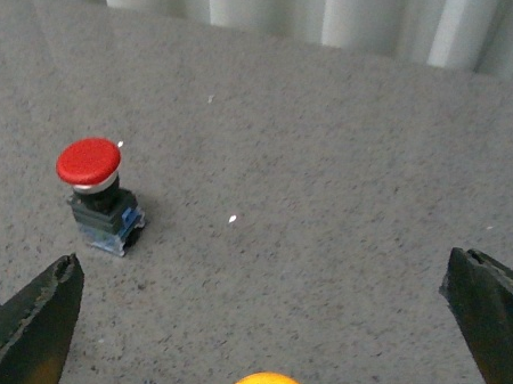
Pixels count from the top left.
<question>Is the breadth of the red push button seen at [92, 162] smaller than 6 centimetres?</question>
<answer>yes</answer>
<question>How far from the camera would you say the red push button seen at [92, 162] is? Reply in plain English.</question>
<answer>Looks like 25.7 centimetres.</answer>
